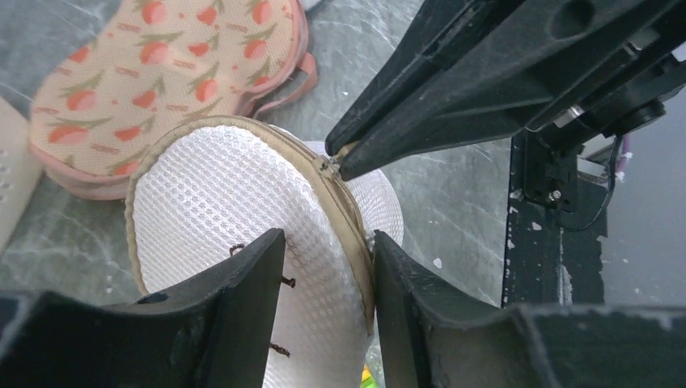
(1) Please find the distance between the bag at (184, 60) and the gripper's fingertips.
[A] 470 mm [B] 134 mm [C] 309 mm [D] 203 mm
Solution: C
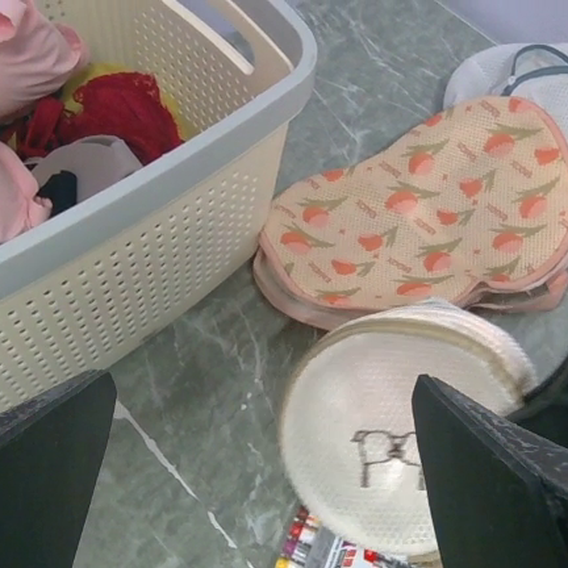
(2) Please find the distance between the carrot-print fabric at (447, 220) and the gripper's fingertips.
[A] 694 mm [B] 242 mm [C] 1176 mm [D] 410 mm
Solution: D
